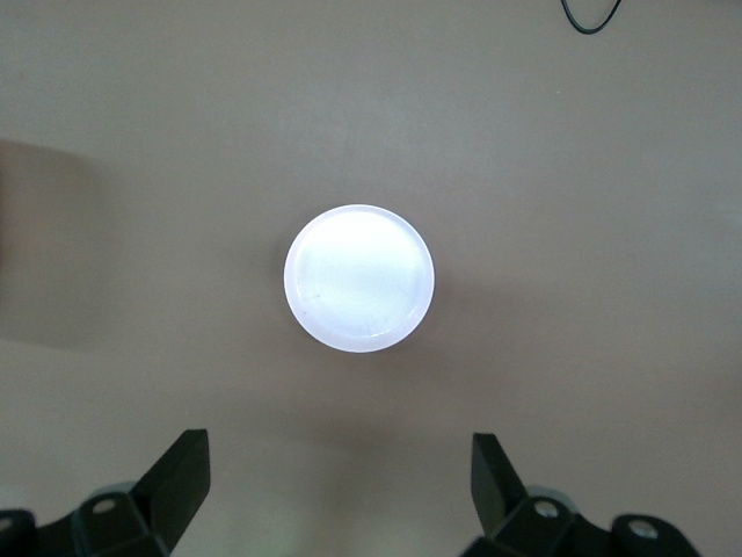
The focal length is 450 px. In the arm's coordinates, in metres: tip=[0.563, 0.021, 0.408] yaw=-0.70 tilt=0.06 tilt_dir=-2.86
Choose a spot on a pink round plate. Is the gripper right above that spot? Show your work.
Pink round plate: pixel (358, 279)
Spot straight below the gripper: (372, 275)
Error right in the image ~ -0.017 m
Error up in the image ~ -0.005 m
Image right, in the arm's axes = (cos(yaw), sin(yaw)) = (cos(-0.70), sin(-0.70)) = (0.765, -0.644)
Image up, in the arm's axes = (-sin(yaw), cos(yaw)) = (0.644, 0.765)
Move = error right * image right + error up * image up = -0.017 * (0.765, -0.644) + (-0.005) * (0.644, 0.765) = (-0.016, 0.007) m
Target = tip + move = (0.563, 0.021) + (-0.016, 0.007) = (0.547, 0.028) m
Length of the move = sqrt((-0.016)**2 + 0.007**2) = 0.017 m
Lined up (within 0.02 m)? 0.017 < 0.02, so yes
